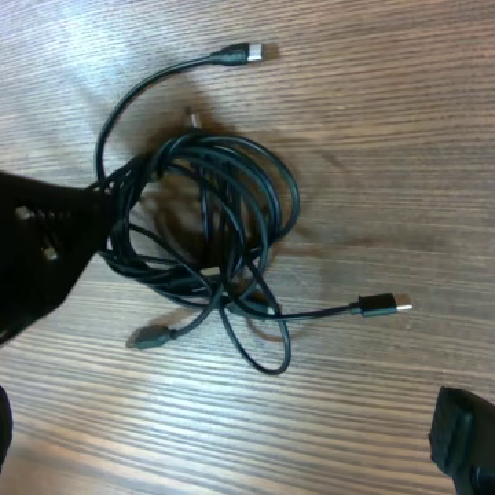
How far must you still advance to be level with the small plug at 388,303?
The small plug at 388,303: 131 mm.
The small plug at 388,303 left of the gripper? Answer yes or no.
no
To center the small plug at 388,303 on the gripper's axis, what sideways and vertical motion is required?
Move the gripper 84 mm to the right and 54 mm down.
